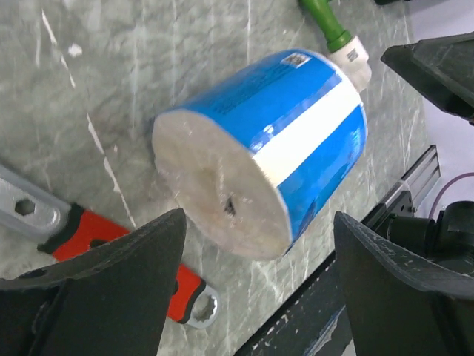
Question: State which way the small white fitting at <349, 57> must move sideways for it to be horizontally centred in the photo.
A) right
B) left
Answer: B

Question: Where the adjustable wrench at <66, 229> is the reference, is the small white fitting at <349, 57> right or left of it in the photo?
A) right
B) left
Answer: A

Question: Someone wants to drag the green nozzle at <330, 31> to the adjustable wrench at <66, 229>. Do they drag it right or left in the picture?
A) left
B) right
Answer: A

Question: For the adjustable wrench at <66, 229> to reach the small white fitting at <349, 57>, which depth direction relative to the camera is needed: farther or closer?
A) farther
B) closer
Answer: A

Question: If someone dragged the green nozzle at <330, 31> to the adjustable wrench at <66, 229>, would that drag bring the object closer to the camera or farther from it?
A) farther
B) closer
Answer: B

